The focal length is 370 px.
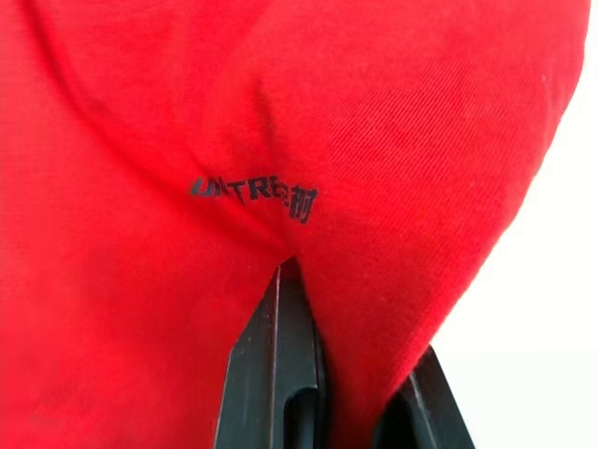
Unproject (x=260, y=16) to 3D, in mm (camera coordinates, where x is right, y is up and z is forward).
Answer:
(-7, 42, 76)

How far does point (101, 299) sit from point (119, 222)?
23 millimetres

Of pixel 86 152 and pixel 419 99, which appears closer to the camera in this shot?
pixel 419 99

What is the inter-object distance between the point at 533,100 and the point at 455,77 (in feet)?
0.045

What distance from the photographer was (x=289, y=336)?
0.062 m

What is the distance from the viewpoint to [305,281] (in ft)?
0.226

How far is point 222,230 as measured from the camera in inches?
3.83

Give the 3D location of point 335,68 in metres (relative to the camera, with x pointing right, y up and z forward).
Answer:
(0.007, 0.027, 0.064)

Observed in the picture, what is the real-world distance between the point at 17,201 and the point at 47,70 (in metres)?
0.037

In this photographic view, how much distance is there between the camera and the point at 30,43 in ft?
0.320

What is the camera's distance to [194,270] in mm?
99

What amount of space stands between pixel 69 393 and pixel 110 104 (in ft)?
0.268

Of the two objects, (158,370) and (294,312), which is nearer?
(294,312)

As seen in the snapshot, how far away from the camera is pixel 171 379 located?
0.101 metres

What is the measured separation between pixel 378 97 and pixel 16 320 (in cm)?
11.6

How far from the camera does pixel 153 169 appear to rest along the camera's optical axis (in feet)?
0.318

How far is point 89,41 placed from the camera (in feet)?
0.312

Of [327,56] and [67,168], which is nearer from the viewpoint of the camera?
[327,56]

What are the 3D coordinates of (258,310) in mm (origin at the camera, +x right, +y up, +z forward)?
(-7, -17, 68)

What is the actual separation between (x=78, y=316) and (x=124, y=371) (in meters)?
0.020

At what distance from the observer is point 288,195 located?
70 millimetres
